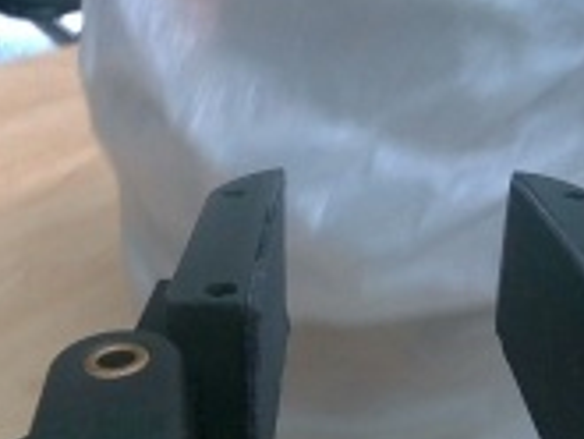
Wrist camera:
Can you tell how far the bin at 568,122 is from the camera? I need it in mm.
Approximately 121 millimetres

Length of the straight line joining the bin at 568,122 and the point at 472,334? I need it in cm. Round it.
Approximately 6 centimetres

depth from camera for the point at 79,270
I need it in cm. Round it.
Approximately 38 centimetres

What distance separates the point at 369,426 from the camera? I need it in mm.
Approximately 191 millimetres

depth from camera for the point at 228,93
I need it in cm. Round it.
Approximately 14 centimetres

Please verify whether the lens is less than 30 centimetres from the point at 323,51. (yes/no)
Yes

